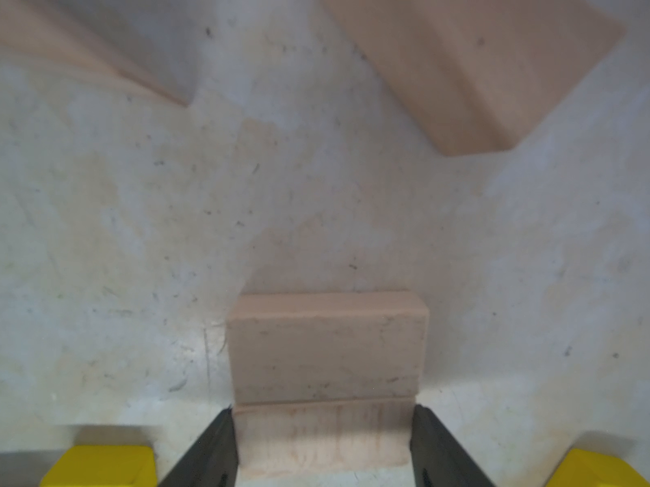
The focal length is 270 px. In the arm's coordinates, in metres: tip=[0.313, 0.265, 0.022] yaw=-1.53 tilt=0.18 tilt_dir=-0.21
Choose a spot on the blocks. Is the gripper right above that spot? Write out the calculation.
Blocks: at (324, 350)
Going straight down, the gripper lands at: (329, 407)
Offset right in the image ≈ -0.002 m
Offset up in the image ≈ 0.025 m
Image right, in the arm's axes = (cos(yaw), sin(yaw)) = (cos(-1.53), sin(-1.53)) = (0.041, -0.999)
Image up, in the arm's axes = (-sin(yaw), cos(yaw)) = (0.999, 0.041)
Move = offset right · image right + offset up · image up = -0.002 · (0.041, -0.999) + 0.025 · (0.999, 0.041) = (0.025, 0.003) m
Target = tip + move = (0.313, 0.265) + (0.025, 0.003) = (0.338, 0.268) m
Distance to move = √(0.025² + 0.003²) = 0.025 m
Lined up (within 0.02 m)? 0.025 ≥ 0.02, so no
